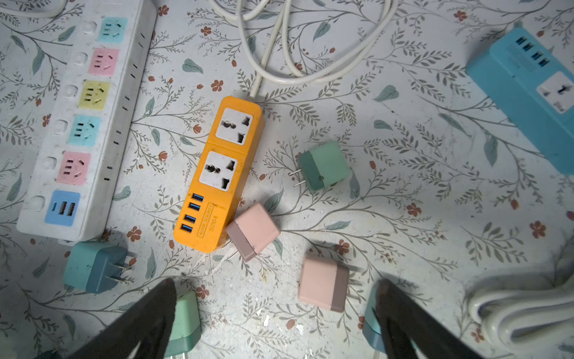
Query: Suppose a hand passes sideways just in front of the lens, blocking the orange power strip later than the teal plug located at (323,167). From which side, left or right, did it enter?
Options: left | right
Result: right
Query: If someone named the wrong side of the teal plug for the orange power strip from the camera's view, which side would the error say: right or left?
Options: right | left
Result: right
